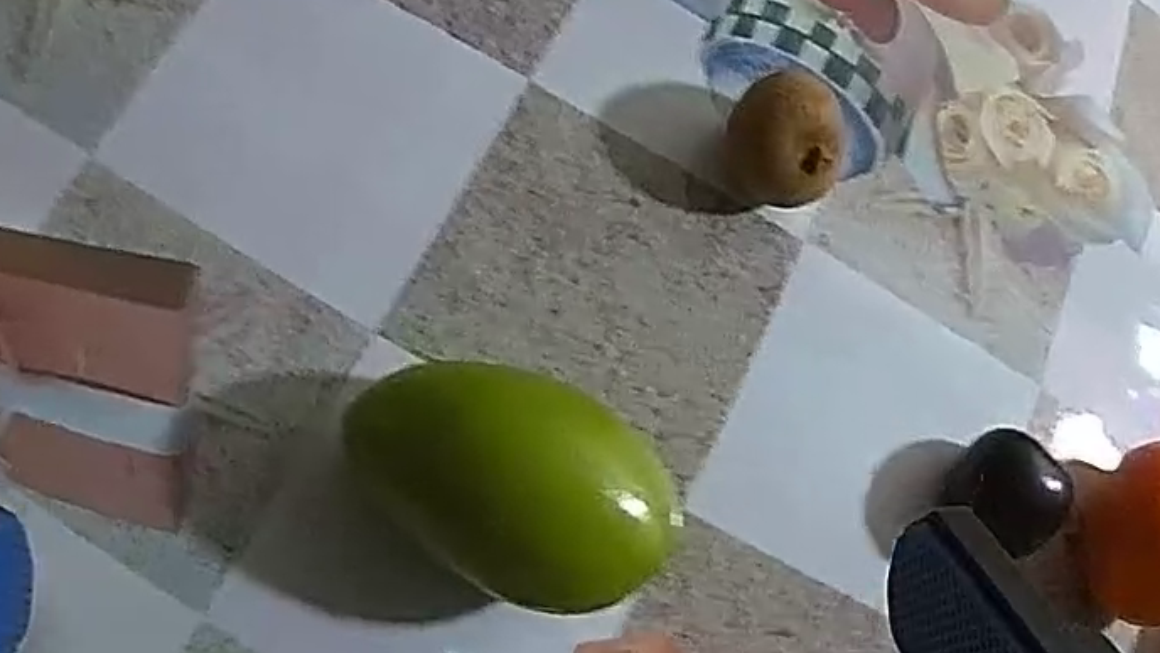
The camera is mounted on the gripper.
Suppose this photo were printed on window glass so it reads correctly from indoors. Seen from outdoors, is the small brown fruit at (784,139) to the right or left of the oval green fruit at (503,474)? left
Suppose a light puff of air blows the small brown fruit at (784,139) slightly toward the camera's right. Do the small brown fruit at (784,139) and the oval green fruit at (503,474) end up further apart or closer together? further apart
